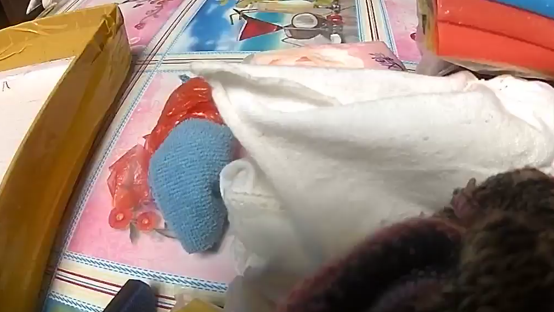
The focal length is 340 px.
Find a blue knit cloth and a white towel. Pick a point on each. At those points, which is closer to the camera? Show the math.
Blue knit cloth: pixel (186, 164), depth: about 11.6 cm
White towel: pixel (348, 152), depth: about 8.3 cm
Depths: 8.3 < 11.6
Answer: white towel
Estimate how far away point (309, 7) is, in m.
0.238
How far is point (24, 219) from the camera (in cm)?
9.8
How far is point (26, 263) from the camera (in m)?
0.096
